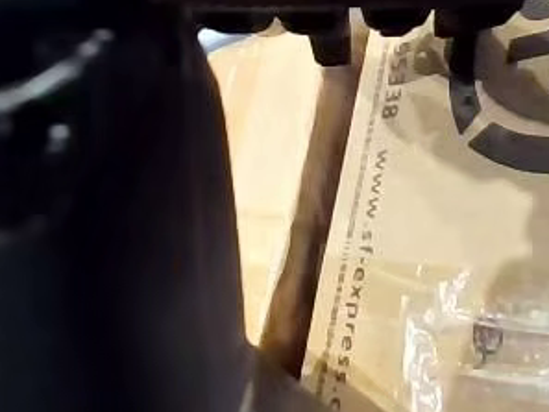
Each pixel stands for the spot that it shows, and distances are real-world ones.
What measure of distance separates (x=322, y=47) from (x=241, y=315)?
0.324 feet

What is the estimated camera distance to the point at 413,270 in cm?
17.0

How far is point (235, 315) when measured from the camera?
82 mm

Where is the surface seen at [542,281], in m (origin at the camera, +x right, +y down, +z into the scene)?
(0.067, 0.019, 0.140)

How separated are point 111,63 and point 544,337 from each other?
0.412 feet

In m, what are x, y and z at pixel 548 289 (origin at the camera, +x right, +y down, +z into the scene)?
(0.068, 0.021, 0.139)

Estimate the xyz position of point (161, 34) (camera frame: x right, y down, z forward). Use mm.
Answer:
(-12, -19, 61)

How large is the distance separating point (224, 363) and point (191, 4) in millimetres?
45

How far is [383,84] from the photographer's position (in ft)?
0.633

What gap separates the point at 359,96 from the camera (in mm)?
200

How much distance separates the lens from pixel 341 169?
20.5 cm

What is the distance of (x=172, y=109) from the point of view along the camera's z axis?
6.1 cm

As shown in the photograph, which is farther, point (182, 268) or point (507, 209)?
point (507, 209)

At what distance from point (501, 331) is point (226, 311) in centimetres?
9.8

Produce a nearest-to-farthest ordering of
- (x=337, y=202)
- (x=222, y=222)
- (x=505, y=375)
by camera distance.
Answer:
(x=222, y=222)
(x=505, y=375)
(x=337, y=202)

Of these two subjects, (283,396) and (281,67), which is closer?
(283,396)

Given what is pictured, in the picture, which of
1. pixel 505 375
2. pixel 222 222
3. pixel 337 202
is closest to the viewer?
pixel 222 222

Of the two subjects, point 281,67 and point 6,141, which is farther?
point 281,67

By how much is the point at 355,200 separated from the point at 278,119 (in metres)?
0.060

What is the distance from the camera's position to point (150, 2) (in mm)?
60

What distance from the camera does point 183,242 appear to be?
0.207 ft

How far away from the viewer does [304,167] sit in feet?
0.712

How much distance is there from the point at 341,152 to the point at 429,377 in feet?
0.274
